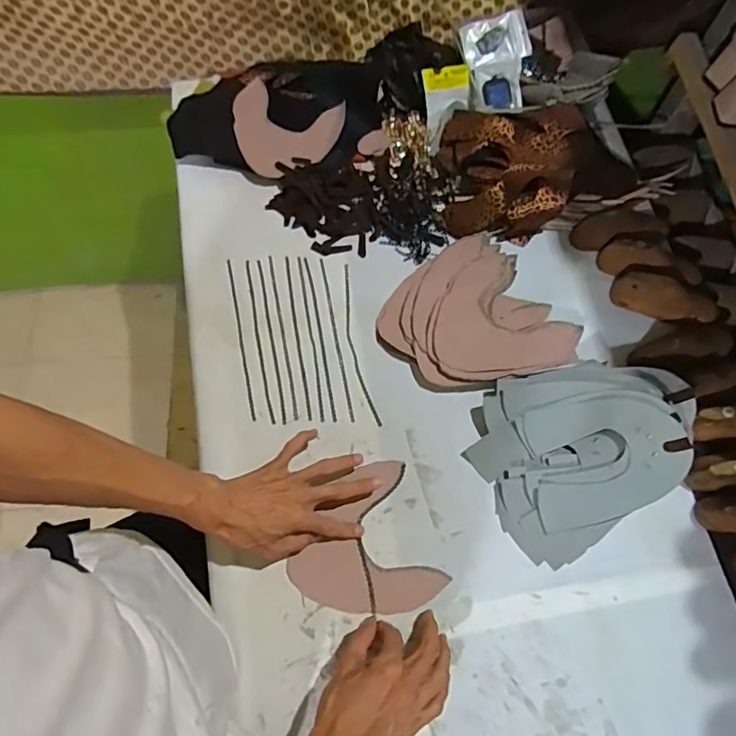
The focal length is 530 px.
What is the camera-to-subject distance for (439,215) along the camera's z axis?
2.527 ft

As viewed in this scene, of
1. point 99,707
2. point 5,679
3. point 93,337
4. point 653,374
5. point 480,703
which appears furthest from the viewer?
point 93,337

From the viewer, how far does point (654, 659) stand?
0.574 meters

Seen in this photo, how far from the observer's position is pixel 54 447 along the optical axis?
380 millimetres

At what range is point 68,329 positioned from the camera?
1.637m

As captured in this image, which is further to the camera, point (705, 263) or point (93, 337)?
point (93, 337)

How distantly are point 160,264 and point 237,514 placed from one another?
121.5 cm

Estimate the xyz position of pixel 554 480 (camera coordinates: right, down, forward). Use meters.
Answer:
(0.212, 0.128, 0.600)

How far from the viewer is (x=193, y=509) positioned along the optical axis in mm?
492

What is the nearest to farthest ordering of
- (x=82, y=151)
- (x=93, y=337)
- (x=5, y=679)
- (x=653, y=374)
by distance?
(x=5, y=679)
(x=653, y=374)
(x=82, y=151)
(x=93, y=337)

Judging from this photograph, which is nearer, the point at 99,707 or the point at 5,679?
the point at 5,679

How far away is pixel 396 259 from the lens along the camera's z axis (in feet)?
2.480

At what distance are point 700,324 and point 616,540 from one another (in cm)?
31.9

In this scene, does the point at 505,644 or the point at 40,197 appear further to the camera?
the point at 40,197

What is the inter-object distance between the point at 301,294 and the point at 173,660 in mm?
470

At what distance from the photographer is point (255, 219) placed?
771 mm

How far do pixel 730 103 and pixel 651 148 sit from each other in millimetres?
165

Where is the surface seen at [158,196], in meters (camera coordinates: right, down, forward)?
(-0.519, -0.425, 1.307)

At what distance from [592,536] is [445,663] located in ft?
0.685

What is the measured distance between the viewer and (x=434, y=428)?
0.661m

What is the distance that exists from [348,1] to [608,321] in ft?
2.231

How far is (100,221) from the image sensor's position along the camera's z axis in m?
1.397

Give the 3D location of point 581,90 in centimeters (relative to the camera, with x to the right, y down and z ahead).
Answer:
(31.1, -40.4, 76.8)
